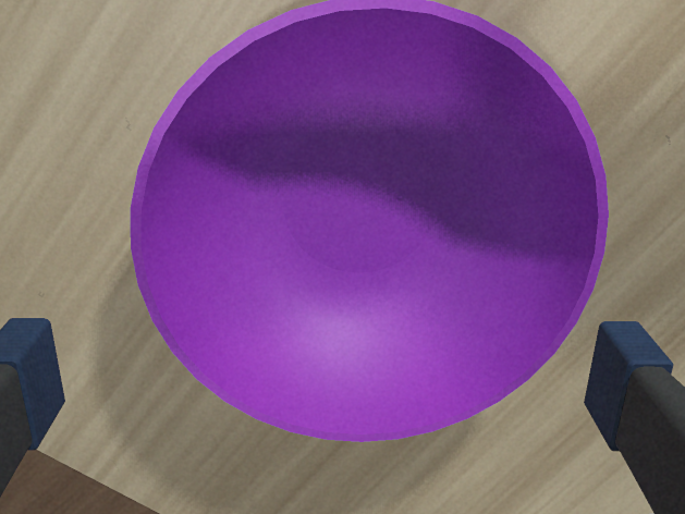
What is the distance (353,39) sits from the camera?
0.631 ft

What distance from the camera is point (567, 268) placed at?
209 millimetres

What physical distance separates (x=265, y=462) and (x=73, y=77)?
0.167 m

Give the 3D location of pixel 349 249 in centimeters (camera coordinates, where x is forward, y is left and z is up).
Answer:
(24.0, -0.2, 0.3)

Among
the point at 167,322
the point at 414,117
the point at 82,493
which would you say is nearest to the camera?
the point at 167,322

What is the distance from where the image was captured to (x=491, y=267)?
233mm

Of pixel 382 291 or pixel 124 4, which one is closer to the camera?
pixel 124 4

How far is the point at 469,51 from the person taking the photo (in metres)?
0.188

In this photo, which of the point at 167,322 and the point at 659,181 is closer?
the point at 167,322

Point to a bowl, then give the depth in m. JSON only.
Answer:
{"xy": [369, 218], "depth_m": 0.235}

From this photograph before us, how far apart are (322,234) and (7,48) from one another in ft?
0.384

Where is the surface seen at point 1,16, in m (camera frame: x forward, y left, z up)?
(0.207, 0.105, 0.074)

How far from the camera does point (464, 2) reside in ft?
0.696

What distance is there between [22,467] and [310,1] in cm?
21.7

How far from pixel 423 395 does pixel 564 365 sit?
0.241 ft

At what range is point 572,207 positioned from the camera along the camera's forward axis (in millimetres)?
204

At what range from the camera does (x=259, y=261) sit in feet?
0.772

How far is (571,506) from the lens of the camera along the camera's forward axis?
0.299 m
